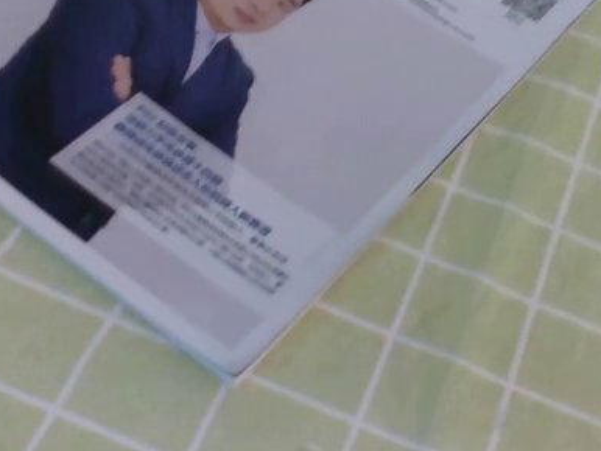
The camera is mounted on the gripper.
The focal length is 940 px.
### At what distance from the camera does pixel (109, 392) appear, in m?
about 0.33 metres

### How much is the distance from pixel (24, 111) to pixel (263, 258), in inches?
about 5 inches

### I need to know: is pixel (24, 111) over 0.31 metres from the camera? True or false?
true

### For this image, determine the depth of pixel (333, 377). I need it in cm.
about 35 centimetres

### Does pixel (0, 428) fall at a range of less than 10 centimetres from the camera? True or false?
false

